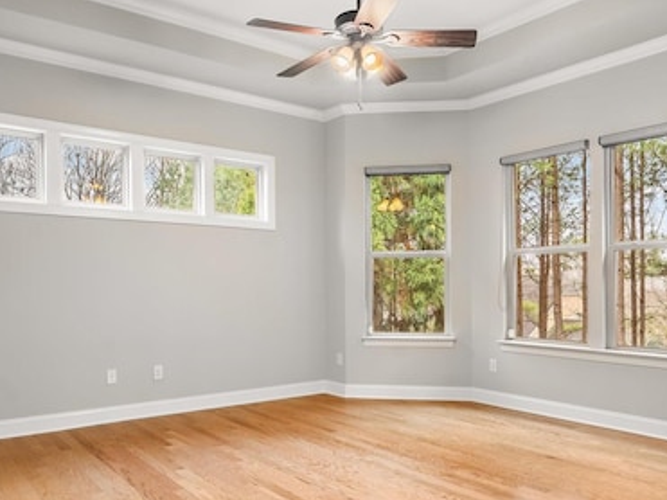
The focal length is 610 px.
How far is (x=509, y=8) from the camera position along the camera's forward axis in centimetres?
458

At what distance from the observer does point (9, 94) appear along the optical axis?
14.7 feet

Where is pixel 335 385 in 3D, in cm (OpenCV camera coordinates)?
(2, 136, 600)

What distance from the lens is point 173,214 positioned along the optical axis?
524 cm

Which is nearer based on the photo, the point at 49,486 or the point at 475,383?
the point at 49,486

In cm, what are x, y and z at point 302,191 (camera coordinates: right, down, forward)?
(-31, -58, 609)

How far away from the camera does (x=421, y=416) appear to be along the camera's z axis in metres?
5.05

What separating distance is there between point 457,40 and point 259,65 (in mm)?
2200

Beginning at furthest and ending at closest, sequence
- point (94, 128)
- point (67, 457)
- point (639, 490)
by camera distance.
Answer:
point (94, 128) → point (67, 457) → point (639, 490)

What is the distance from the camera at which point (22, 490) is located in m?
3.25

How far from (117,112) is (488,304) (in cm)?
363

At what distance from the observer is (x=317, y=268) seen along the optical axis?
6.16m

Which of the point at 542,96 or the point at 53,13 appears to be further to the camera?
the point at 542,96

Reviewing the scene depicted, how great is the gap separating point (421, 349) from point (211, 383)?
1998 mm

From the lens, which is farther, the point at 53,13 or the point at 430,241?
the point at 430,241

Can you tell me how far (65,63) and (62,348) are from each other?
2188 millimetres

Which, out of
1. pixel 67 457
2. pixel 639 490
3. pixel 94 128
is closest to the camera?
pixel 639 490

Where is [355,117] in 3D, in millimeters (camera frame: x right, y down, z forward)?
(212, -1291, 6010)

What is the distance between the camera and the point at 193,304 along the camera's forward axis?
17.4ft

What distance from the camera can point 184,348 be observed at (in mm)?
5236

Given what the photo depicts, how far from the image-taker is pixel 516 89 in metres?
5.41

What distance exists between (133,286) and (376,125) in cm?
275

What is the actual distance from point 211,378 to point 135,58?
2754 millimetres
